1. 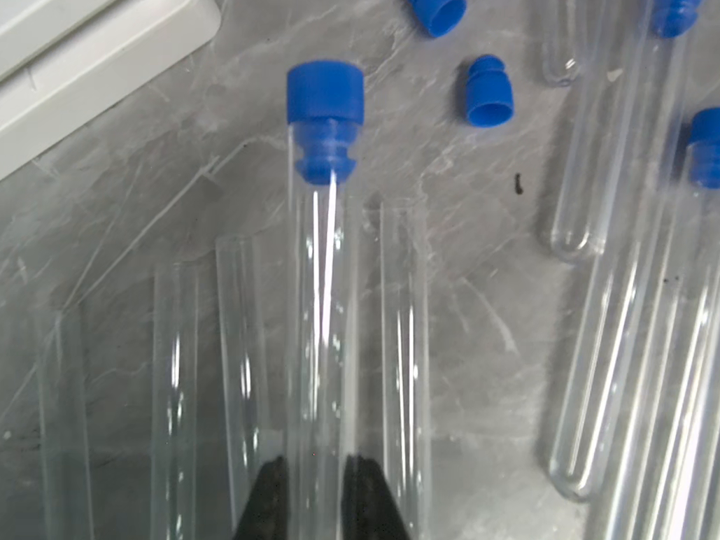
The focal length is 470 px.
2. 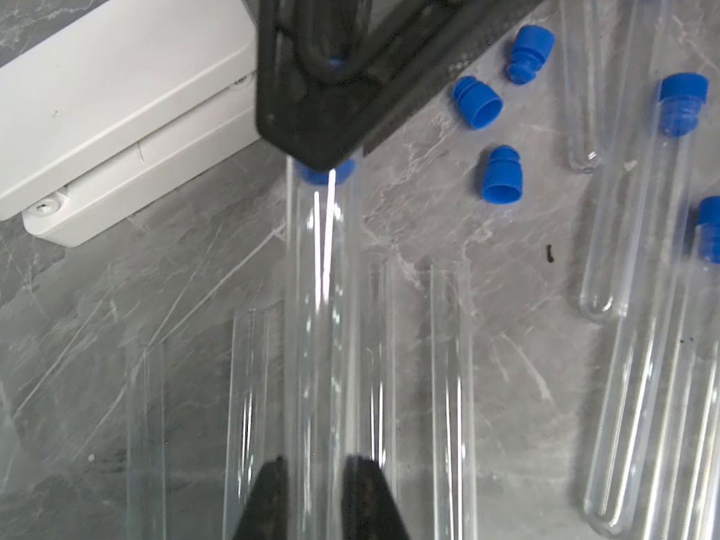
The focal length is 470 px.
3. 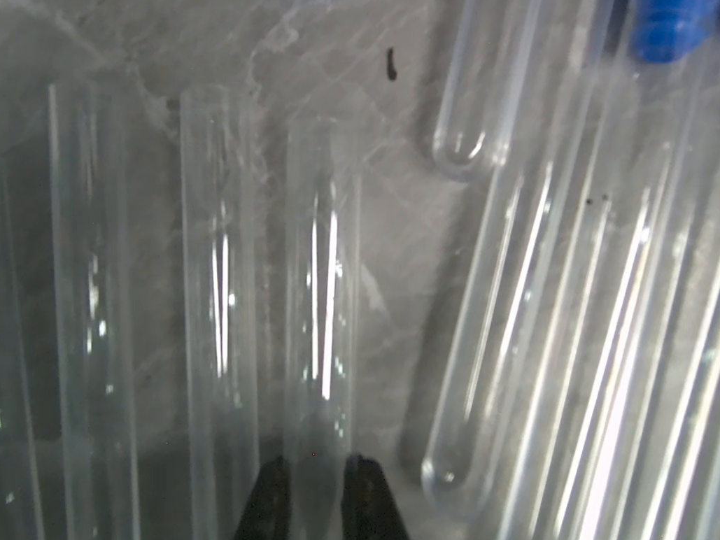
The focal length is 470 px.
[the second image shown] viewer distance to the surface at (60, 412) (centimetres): 21.7
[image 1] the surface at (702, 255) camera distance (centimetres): 15.2
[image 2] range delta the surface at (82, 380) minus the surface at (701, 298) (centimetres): 3.9
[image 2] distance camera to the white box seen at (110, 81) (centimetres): 18.5
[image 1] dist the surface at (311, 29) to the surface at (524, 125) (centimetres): 8.9
